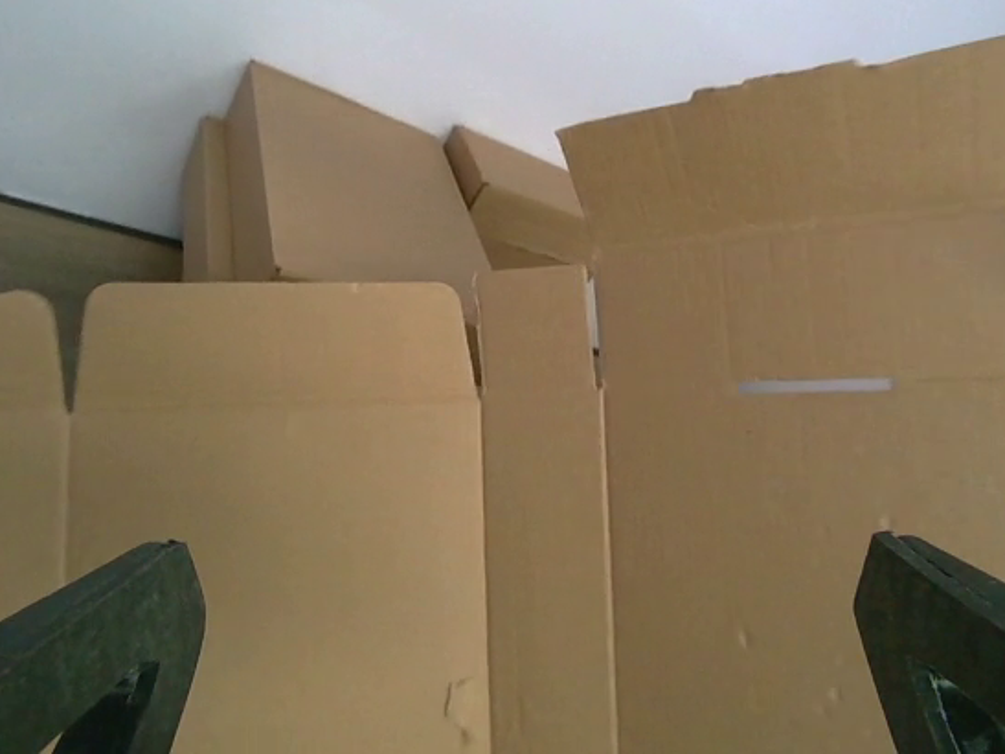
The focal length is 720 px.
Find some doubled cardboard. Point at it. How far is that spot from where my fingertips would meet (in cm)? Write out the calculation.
Where the fingertips would meet: at (530, 581), depth ≈ 9.5 cm
Doubled cardboard: at (344, 192), depth ≈ 52.0 cm
Ahead = object depth - fingertip depth = 52.0 - 9.5 = 42.5 cm
Right of the fingertips ≈ -13.1 cm
Down from the fingertips ≈ -12.6 cm
Straight-line distance = sqrt(ahead^2 + right^2 + down^2) = sqrt(42.5^2 + (-13.1)^2 + (-12.6)^2) = 46.2 cm
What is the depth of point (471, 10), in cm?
61.2
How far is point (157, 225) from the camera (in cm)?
66.3
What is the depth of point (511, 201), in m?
0.651
